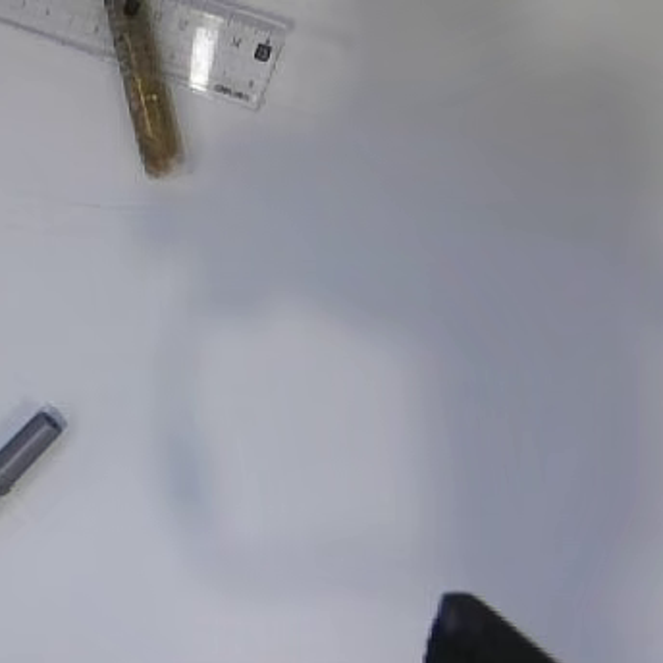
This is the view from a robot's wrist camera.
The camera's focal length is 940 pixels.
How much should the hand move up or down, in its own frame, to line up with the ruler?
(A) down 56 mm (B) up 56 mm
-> (B)
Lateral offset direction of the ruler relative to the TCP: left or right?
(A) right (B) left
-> (A)
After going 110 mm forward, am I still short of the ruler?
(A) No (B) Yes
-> (B)
